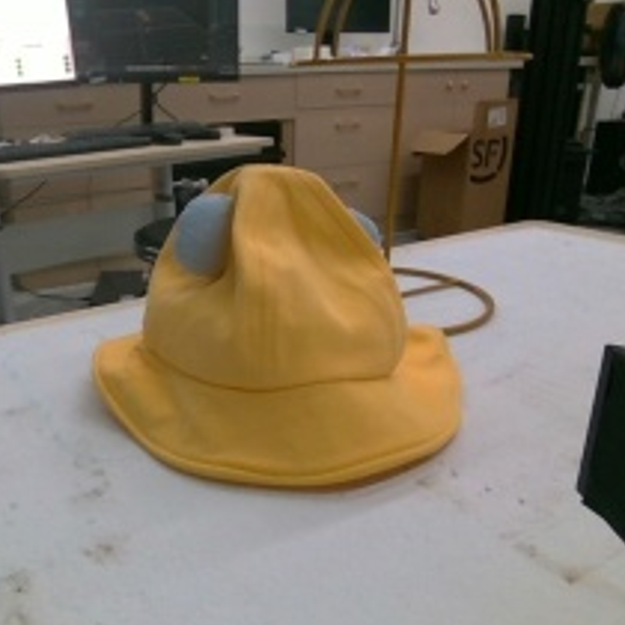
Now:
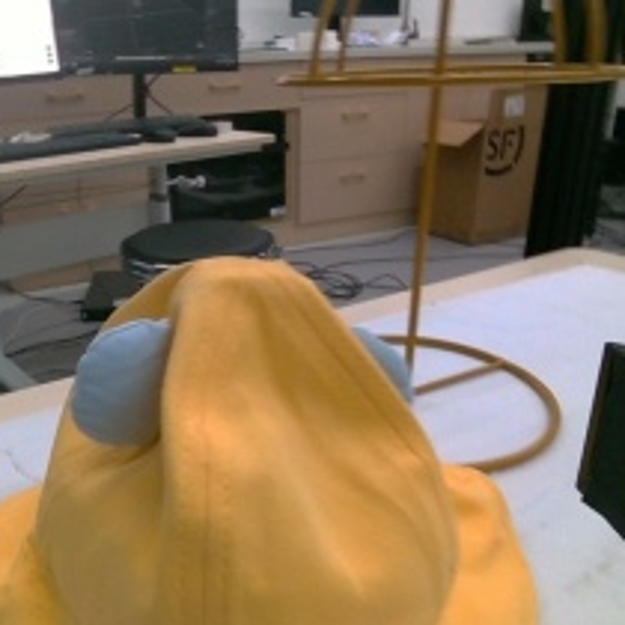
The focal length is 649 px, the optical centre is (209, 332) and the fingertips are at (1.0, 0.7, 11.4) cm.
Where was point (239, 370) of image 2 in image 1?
[275, 223]
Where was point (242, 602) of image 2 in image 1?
[282, 328]
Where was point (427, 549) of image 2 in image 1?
[386, 318]
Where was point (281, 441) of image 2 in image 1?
[300, 260]
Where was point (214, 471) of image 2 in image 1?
[265, 263]
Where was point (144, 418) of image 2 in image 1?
[219, 251]
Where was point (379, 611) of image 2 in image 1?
[359, 342]
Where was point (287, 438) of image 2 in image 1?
[304, 260]
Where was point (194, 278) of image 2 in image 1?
[246, 171]
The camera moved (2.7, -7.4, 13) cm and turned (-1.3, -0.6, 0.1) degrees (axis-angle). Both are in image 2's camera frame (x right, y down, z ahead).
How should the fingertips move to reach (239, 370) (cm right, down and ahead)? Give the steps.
In image 1: (275, 223)
Lens distortion: small
Corrected for the turn = (275, 223) rotated by (1.3, 0.6, -0.1) degrees = (282, 208)
Shift in y = 208 − 370 = -162 px
Pixels from centre = 208 − 332 = -124 px
Depth = (focal length × move down − pixels from centre × move ahead) / shift = (649 × (-7.4) − (-124) × 13) / (-162) = (-4802.6 − (-1612)) / (-162) = -3190.6 / (-162) = 19.7 cm
Right of the camera = (x − centre x) × depth / focal length = (239 − 209) × 19.7 / 649 = 0.9 cm
Down from the camera = (y − centre y) × depth / focal length = (370 − 332) × 19.7 / 649 = 1.2 cm
Offset = (right, down, depth) − fingertips = (0.9, 1.2, 19.7) − (1.0, 0.7, 11.4) = (-0.1, 0.5, 8.3) cm
Between the fingers? no
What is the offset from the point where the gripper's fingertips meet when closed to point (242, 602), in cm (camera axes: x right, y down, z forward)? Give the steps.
In image 1: (282, 328)
Lens distortion: small
Corrected for the turn = (282, 328) rotated by (1.3, 0.6, -0.1) degrees = (289, 313)
Shift in y = 313 − 602 = -289 px
Pixels from centre = 313 − 332 = -19 px
Depth = (focal length × move down − pixels from centre × move ahead) / shift = (649 × (-7.4) − (-19) × 13) / (-289) = (-4802.6 − (-247)) / (-289) = -4555.6 / (-289) = 15.8 cm
Right of the camera = (x − centre x) × depth / focal length = (242 − 209) × 15.8 / 649 = 0.8 cm
Down from the camera = (y − centre y) × depth / focal length = (602 − 332) × 15.8 / 649 = 6.6 cm
Offset = (right, down, depth) − fingertips = (0.8, 6.6, 15.8) − (1.0, 0.7, 11.4) = (-0.2, 5.9, 4.4) cm
Between the fingers? no
